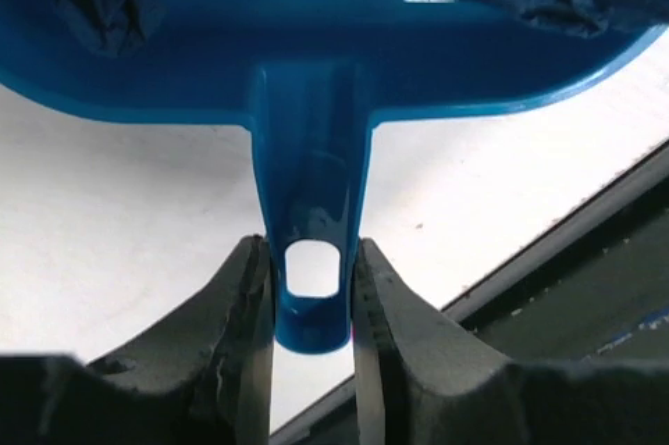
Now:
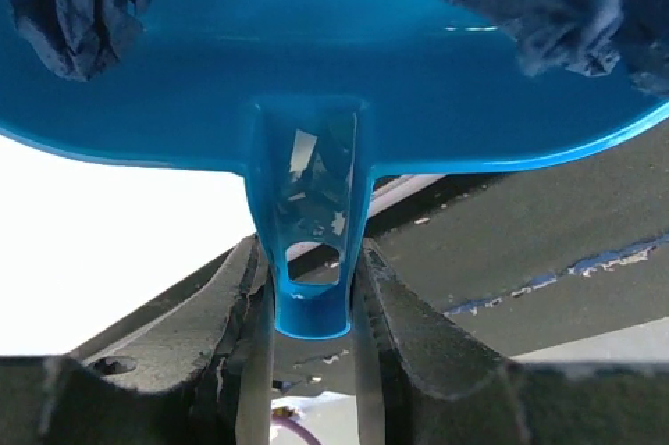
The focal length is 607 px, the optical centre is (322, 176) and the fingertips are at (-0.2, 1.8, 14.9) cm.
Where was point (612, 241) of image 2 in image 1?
[667, 299]
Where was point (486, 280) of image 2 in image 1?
[574, 344]
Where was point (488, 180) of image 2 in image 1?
[561, 276]
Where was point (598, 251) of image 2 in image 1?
[659, 307]
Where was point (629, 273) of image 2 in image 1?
out of view
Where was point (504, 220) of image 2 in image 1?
[579, 300]
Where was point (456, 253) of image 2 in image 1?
[547, 329]
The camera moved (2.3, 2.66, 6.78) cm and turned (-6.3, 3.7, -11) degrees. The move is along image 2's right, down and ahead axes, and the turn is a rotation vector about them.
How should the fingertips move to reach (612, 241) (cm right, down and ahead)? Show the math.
In image 1: (667, 299)
Lens distortion: small
Corrected for the turn = (667, 299) rotated by (6.3, -3.7, 11) degrees = (589, 285)
Shift in y = 285 - 241 = 44 px
Pixels from centre = 285 - 176 = 109 px
Depth = (focal length * move down - pixels from centre * move ahead) / shift = (607 * 2.66 - 109 * 6.78) / 44 = (1614.62 - 739.02) / 44 = 875.6 / 44 = 19.9 cm
Right of the camera = (x - centre x) * depth / focal length = (612 - 322) * 19.9 / 607 = 9.5 cm
Down from the camera = (y - centre y) * depth / focal length = (241 - 176) * 19.9 / 607 = 2.1 cm
Offset = (right, down, depth) - fingertips = (9.5, 2.1, 19.9) - (-0.2, 1.8, 14.9) = (9.7, 0.3, 5.0) cm
Between the fingers? no
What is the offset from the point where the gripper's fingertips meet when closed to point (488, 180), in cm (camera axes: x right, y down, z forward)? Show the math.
In image 1: (561, 276)
Lens distortion: small
Corrected for the turn = (561, 276) rotated by (6.3, -3.7, 11) degrees = (498, 246)
Shift in y = 246 - 180 = 66 px
Pixels from centre = 246 - 176 = 70 px
Depth = (focal length * move down - pixels from centre * move ahead) / shift = (607 * 2.66 - 70 * 6.78) / 66 = (1614.62 - 474.6) / 66 = 1140.02 / 66 = 17.3 cm
Right of the camera = (x - centre x) * depth / focal length = (488 - 322) * 17.3 / 607 = 4.7 cm
Down from the camera = (y - centre y) * depth / focal length = (180 - 176) * 17.3 / 607 = 0.1 cm
Offset = (right, down, depth) - fingertips = (4.7, 0.1, 17.3) - (-0.2, 1.8, 14.9) = (4.9, -1.7, 2.4) cm
Between the fingers? no
